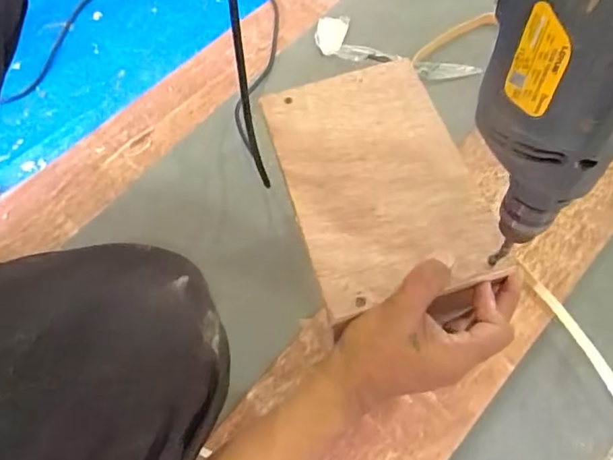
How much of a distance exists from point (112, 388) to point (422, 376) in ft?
0.68

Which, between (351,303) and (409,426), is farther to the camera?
(409,426)

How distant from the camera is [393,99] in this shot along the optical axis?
472 mm

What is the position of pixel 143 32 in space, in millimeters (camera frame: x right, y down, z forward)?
(-272, -329, 883)

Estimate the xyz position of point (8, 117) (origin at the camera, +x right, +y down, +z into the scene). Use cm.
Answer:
(-45.0, -16.9, 79.8)

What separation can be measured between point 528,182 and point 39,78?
32.03 inches

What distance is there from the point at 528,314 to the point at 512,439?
135 mm

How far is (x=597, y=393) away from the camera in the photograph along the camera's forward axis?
580 mm

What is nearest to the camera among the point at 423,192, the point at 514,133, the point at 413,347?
the point at 514,133

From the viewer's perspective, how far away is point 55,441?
0.795 ft

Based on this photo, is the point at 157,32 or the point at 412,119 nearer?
the point at 412,119

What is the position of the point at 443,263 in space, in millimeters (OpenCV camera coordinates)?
(99, 24, 382)

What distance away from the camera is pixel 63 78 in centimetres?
84.1

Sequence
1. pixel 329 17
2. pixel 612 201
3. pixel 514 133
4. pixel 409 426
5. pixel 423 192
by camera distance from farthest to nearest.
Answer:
1. pixel 329 17
2. pixel 612 201
3. pixel 409 426
4. pixel 423 192
5. pixel 514 133

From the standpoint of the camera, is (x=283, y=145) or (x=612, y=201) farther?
(x=612, y=201)

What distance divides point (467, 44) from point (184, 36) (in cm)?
45.0

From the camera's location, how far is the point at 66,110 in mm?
810

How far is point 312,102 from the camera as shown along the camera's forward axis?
0.48m

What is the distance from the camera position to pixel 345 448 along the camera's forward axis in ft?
1.78

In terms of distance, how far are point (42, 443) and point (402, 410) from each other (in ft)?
1.31

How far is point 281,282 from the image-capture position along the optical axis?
0.64 m

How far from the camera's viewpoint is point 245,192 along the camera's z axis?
698 millimetres

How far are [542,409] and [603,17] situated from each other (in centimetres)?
48.2
